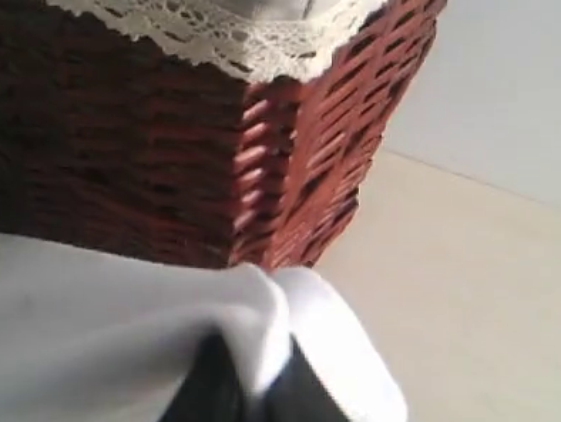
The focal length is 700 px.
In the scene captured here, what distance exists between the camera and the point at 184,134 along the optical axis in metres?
0.255

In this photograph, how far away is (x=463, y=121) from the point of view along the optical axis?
22.94 inches

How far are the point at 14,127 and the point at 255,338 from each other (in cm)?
24.7

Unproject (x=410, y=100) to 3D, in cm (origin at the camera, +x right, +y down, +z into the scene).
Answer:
(10.7, -9.1, 58.4)

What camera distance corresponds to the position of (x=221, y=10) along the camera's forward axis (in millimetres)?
190

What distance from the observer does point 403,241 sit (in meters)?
0.595

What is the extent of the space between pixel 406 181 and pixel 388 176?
0.056 feet

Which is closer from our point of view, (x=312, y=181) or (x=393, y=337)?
(x=312, y=181)

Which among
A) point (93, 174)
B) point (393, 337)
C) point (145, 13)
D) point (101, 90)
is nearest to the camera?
point (145, 13)

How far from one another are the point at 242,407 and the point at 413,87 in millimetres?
508

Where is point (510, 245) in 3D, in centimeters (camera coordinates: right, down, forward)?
(19.4, 2.9, 60.9)

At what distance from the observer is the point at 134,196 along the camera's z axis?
31.1 centimetres

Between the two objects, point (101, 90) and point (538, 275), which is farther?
point (538, 275)

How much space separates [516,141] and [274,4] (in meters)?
0.441

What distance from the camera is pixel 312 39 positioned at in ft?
0.659

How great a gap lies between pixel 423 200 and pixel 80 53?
0.434m

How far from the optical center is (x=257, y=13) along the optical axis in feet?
0.612

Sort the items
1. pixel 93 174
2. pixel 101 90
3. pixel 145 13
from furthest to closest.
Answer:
pixel 93 174, pixel 101 90, pixel 145 13

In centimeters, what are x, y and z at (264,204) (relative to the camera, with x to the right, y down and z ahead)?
(-0.7, -0.3, 29.6)

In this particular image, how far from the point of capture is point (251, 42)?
0.644 ft

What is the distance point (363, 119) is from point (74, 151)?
0.470 feet

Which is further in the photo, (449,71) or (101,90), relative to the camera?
(449,71)

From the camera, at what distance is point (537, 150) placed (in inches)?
22.78
